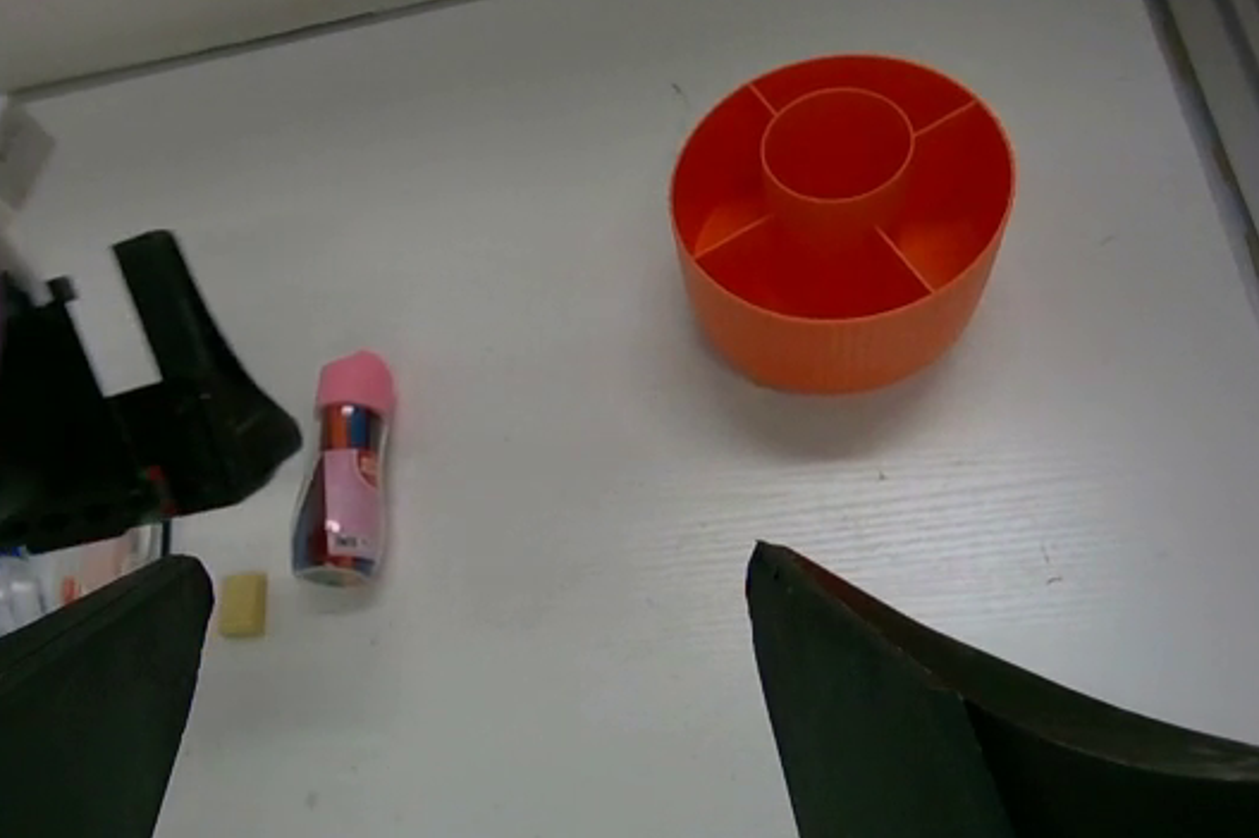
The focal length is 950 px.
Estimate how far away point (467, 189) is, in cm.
60.2
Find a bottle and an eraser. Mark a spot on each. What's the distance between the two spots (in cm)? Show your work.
Bottle: at (342, 512), depth ~ 48.3 cm
Eraser: at (242, 609), depth ~ 51.5 cm
Difference across the image ~ 8.2 cm
Depth difference = 51.5 - 48.3 = 3.2 cm
Distance = sqrt(difference across the image**2 + depth difference**2) = sqrt(8.2**2 + 3.2**2) = 8.8 cm
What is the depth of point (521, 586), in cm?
48.7
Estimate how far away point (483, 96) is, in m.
0.630
